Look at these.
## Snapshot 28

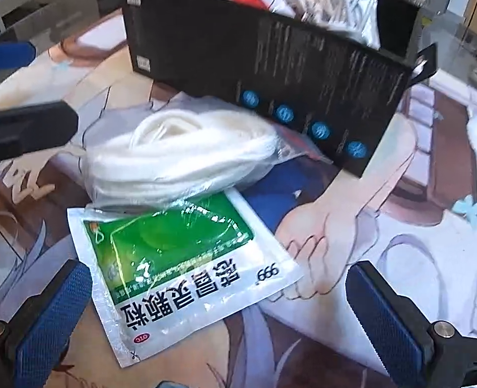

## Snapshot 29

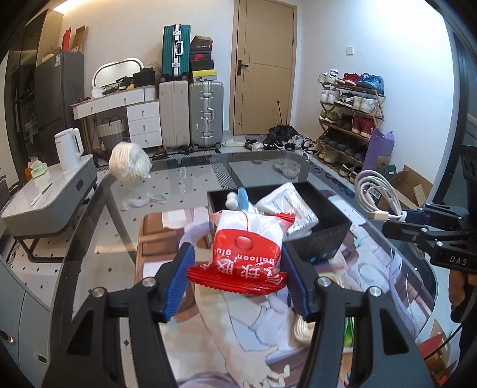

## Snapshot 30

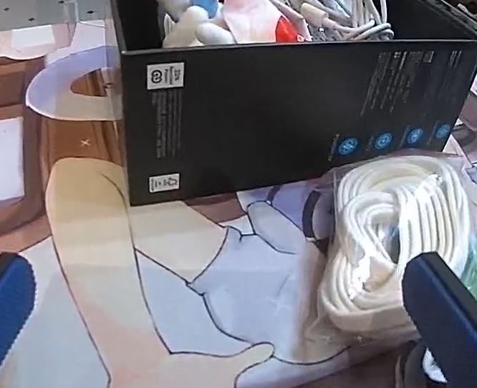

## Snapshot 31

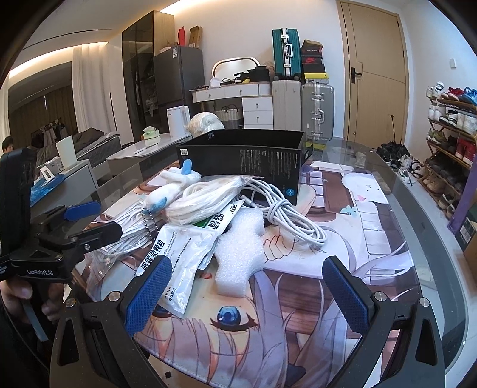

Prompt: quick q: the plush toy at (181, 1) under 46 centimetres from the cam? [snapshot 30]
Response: yes

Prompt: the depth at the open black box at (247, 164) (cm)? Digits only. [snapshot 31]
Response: 22.4

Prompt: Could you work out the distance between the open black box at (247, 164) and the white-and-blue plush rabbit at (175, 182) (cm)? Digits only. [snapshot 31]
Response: 9.0

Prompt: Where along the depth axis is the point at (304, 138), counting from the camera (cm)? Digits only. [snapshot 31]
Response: 25.3

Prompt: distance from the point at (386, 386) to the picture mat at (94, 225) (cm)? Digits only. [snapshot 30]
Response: 13.1

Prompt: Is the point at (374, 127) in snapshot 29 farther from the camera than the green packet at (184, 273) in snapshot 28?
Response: yes

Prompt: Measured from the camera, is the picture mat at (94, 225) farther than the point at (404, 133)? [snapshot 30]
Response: no

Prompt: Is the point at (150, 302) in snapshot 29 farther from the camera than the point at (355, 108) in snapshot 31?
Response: no

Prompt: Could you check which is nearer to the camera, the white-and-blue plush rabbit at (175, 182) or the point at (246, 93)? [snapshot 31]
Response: white-and-blue plush rabbit at (175, 182)

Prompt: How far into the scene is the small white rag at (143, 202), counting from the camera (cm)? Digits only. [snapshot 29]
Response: 36.2

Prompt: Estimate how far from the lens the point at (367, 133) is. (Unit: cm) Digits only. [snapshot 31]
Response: 188.6

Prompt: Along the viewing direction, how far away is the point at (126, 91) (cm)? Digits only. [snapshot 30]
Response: 14.5

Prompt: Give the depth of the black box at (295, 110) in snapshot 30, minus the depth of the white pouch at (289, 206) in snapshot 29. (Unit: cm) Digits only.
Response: -9.9

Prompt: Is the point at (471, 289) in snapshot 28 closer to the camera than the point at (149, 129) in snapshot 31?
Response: yes

